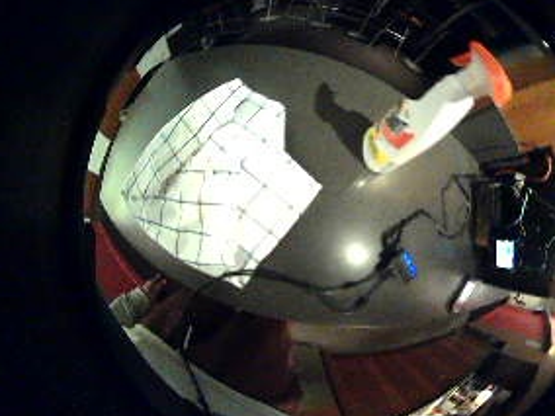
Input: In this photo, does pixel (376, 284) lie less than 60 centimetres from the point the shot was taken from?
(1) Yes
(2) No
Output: (1)
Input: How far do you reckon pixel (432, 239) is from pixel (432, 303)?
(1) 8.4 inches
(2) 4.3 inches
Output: (1)
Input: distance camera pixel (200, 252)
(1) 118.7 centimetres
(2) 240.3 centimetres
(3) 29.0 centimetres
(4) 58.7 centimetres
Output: (3)
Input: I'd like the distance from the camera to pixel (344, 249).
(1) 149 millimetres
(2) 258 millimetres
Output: (2)
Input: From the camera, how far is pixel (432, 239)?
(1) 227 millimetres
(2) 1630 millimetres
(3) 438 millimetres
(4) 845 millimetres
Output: (1)
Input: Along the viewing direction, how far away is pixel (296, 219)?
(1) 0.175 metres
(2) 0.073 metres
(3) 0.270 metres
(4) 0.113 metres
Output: (3)
